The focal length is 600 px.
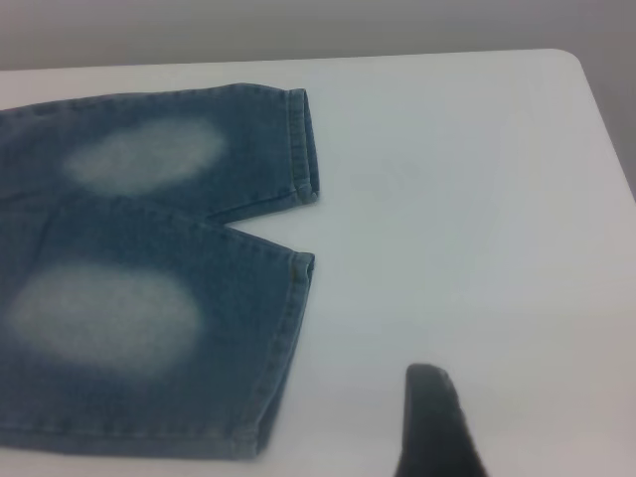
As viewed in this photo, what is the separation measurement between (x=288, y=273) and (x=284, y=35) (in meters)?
0.386

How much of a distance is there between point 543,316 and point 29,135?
559 millimetres

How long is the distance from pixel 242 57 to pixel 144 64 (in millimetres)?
139

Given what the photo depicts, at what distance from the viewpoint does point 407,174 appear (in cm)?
61.0

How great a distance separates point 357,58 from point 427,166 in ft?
0.671

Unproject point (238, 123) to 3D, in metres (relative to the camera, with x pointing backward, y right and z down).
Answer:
(-0.663, -0.082, -0.132)

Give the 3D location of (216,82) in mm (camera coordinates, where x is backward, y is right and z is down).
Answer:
(-729, -116, -194)

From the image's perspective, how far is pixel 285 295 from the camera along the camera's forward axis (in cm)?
51.9

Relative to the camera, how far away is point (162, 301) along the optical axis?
20.40 inches

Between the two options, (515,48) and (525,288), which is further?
(515,48)

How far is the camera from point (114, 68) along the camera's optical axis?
765 mm

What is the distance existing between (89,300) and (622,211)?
1.588ft

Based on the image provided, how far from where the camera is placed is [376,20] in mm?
755

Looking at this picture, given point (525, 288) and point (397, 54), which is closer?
point (525, 288)

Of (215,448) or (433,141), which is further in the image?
(433,141)

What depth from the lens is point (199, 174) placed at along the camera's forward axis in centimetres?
61.8

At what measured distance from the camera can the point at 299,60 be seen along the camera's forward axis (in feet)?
2.443

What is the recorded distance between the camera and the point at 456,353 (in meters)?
0.479

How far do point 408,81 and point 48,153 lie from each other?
0.408m

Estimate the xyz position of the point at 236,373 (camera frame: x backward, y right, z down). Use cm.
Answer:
(-47.4, -6.0, 10.1)

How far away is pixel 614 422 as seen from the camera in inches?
17.20
